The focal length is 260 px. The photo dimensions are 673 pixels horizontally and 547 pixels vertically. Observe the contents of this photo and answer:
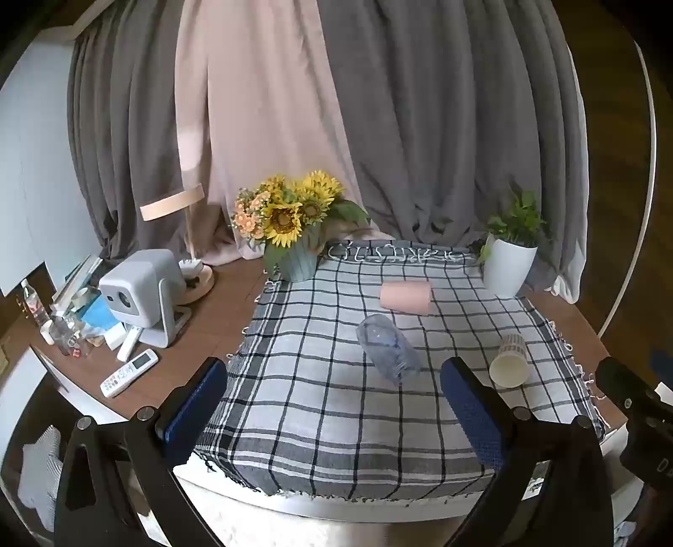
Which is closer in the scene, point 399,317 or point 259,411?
point 259,411

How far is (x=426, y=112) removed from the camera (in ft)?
1.679

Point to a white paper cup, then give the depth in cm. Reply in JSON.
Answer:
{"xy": [510, 361], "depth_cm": 34.3}

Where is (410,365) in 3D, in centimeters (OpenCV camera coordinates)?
(13.6, 14.1, 42.8)

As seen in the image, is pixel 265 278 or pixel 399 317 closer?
pixel 399 317

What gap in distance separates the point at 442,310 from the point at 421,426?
29.1 centimetres

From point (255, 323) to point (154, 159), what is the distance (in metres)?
0.625

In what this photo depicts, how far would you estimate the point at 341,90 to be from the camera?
1.783 ft

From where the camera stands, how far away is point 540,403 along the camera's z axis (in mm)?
308

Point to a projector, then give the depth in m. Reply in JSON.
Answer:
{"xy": [143, 290], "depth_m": 0.402}

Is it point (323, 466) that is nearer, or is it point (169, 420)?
point (169, 420)

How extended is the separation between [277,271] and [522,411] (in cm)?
70.6

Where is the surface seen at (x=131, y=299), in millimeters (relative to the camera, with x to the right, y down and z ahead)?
(-390, 26, 386)

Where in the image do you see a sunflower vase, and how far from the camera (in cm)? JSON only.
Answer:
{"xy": [295, 227], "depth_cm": 50.6}

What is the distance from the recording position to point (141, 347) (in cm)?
47.3

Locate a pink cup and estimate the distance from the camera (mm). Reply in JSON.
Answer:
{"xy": [406, 297], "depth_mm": 518}

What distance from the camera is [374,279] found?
2.194ft

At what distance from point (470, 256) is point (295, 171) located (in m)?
0.571

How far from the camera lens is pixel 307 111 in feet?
1.791

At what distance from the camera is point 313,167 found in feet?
2.115

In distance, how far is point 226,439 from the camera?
31.5cm

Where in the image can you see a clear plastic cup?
(389, 349)

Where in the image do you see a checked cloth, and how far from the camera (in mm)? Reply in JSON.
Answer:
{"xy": [320, 404], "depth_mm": 374}
